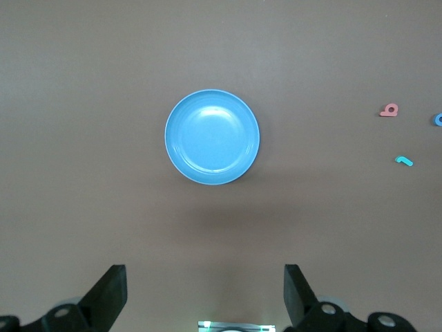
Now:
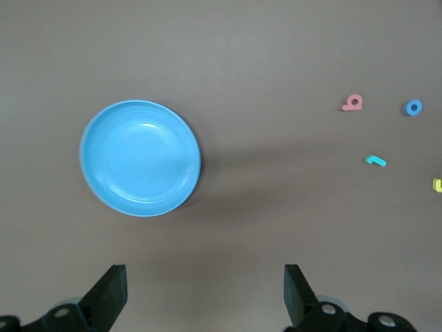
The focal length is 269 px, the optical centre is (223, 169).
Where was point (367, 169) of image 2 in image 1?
[395, 167]
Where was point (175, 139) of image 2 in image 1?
[240, 124]
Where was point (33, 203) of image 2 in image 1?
[118, 164]
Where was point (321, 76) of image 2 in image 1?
[365, 86]
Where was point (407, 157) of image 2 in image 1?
[431, 161]
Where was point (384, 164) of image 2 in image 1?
[411, 164]
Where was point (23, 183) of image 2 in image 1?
[113, 147]
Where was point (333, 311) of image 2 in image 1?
on the gripper
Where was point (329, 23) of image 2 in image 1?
[377, 44]
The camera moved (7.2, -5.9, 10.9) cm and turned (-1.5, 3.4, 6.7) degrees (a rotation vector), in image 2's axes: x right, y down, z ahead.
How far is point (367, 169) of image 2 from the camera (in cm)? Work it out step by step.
In image 1: (395, 167)
Lens distortion: small
Without the rotation = (395, 167) rotated by (1.5, -3.4, -6.7) degrees = (372, 142)
Disparity in y = 142 - 169 = -27 px
Pixels from centre = 142 - 169 = -27 px
Depth = (focal length * move down - pixels from centre * move ahead) / disparity = (269 * (-5.9) - (-27) * 10.9) / (-27) = (-1587.1 - (-294.3)) / (-27) = -1292.8 / (-27) = 47.9 cm
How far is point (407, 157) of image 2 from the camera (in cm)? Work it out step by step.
In image 1: (431, 161)
Lens distortion: small
Without the rotation = (431, 161) rotated by (1.5, -3.4, -6.7) degrees = (404, 132)
Disparity in y = 132 - 157 = -25 px
Pixels from centre = 132 - 169 = -37 px
Depth = (focal length * move down - pixels from centre * move ahead) / disparity = (269 * (-5.9) - (-37) * 10.9) / (-25) = (-1587.1 - (-403.3)) / (-25) = -1183.8 / (-25) = 47.4 cm
